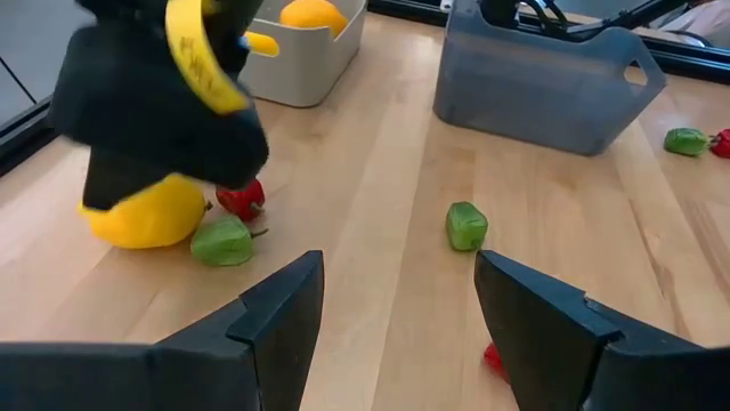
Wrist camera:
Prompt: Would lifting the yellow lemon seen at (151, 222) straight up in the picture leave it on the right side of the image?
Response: no

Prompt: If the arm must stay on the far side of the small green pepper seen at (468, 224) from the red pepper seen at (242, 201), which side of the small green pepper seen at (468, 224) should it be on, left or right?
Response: right

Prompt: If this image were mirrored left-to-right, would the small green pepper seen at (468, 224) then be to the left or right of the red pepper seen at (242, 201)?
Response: left

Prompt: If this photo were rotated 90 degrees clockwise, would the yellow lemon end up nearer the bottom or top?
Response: top

